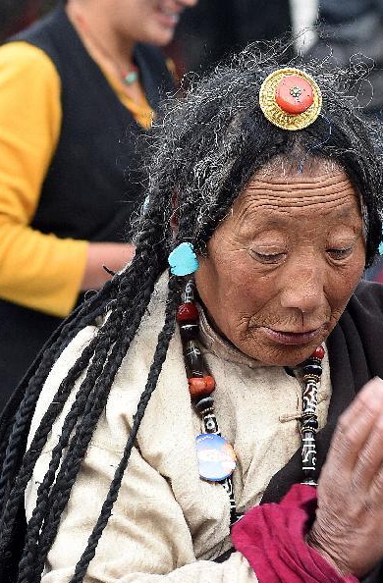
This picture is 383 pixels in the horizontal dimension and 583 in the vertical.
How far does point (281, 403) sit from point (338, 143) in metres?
0.52

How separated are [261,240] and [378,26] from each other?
8.06 m

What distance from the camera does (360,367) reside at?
184 inches

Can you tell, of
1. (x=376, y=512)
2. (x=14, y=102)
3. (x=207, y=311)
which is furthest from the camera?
(x=14, y=102)

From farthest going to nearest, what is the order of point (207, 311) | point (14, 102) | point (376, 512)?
point (14, 102) → point (207, 311) → point (376, 512)

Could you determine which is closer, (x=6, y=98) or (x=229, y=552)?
(x=229, y=552)

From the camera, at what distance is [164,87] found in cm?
707

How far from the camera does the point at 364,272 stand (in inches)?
182

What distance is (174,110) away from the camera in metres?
4.72

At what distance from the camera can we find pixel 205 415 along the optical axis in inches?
175

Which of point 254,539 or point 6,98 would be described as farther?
point 6,98

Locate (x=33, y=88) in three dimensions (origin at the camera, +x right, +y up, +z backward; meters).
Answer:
(-0.40, 0.51, -6.38)

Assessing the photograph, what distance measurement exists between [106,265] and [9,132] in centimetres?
41

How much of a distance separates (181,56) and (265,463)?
10.2 metres

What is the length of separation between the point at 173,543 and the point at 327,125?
749 millimetres

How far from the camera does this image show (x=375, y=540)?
377cm

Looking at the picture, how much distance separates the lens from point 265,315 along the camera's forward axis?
433cm

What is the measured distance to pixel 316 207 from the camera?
13.7ft

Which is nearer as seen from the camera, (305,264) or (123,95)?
(305,264)

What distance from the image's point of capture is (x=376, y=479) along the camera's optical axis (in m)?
3.72

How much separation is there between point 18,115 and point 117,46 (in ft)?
2.36

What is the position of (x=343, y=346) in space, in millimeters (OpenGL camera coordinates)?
(282, -103, -4707)

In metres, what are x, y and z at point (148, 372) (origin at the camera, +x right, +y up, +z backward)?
(-0.07, -0.14, -4.39)
